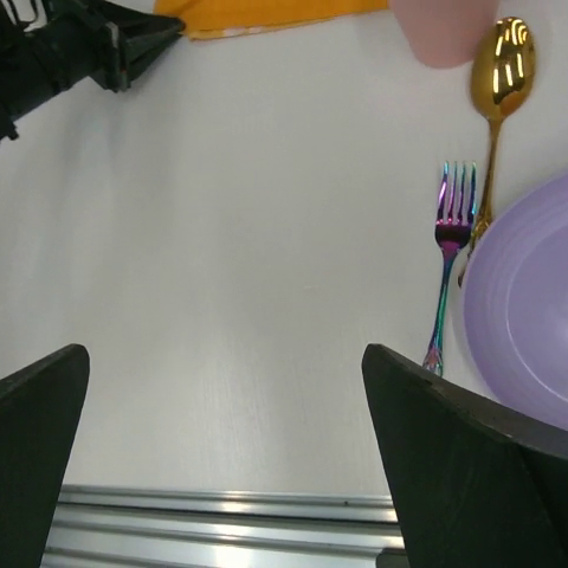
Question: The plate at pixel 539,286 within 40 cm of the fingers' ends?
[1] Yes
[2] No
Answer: [1]

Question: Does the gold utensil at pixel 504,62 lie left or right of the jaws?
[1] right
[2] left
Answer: [1]

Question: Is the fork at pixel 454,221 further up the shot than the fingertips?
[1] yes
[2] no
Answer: [1]

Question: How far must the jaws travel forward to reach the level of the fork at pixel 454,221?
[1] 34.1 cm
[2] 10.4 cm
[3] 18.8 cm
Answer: [3]

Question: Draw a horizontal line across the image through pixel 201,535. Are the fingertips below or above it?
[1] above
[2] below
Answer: [1]

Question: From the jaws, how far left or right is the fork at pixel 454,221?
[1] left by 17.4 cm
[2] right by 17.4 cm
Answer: [2]

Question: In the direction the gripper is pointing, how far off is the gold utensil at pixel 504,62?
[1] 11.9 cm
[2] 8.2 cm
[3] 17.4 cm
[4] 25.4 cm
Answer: [4]

